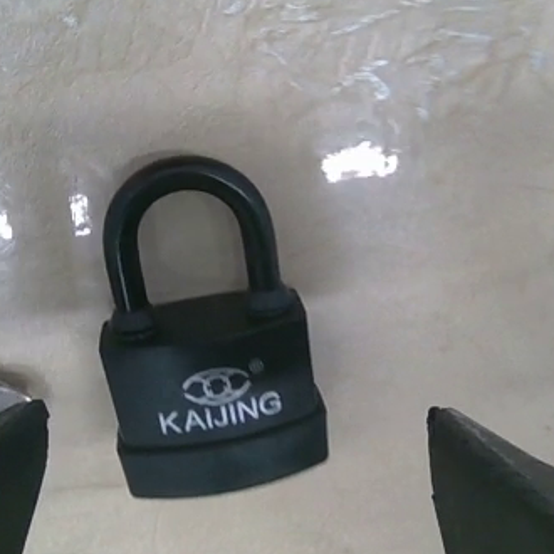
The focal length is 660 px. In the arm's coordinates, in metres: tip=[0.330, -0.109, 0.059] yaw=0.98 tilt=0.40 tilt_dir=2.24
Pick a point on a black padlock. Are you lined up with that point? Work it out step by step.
Black padlock: pixel (220, 412)
Spot straight below the gripper: (228, 378)
Offset right in the picture ≈ -0.002 m
Offset up in the picture ≈ -0.009 m
Picture right, in the arm's axes = (cos(yaw), sin(yaw)) = (cos(0.98), sin(0.98)) = (0.557, 0.830)
Picture up, in the arm's axes = (-sin(yaw), cos(yaw)) = (-0.830, 0.557)
Move = offset right * picture right + offset up * picture up = -0.002 * (0.557, 0.830) + (-0.009) * (-0.830, 0.557) = (0.006, -0.007) m
New position = tip + move = (0.330, -0.109) + (0.006, -0.007) = (0.336, -0.116) m
Length of the move = sqrt(0.006^2 + (-0.007)^2) = 0.009 m
Lined up (within 0.02 m)? 0.009 < 0.02, so yes
